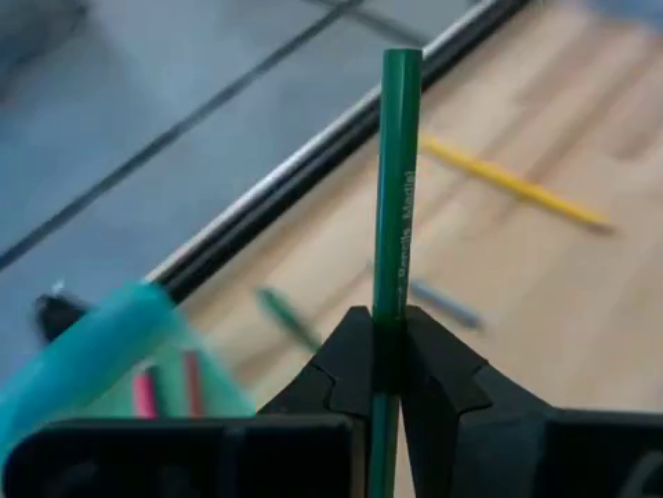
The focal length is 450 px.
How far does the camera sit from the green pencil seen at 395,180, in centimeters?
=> 8.7 centimeters or so.
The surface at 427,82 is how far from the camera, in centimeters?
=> The surface at 427,82 sits about 42.7 centimeters away.
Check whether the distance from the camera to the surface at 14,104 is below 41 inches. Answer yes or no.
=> No.
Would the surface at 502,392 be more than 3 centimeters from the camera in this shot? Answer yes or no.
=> Yes.
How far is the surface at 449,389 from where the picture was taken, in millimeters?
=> I'd estimate 65 millimeters.
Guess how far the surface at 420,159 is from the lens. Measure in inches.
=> 15.2 inches or so.
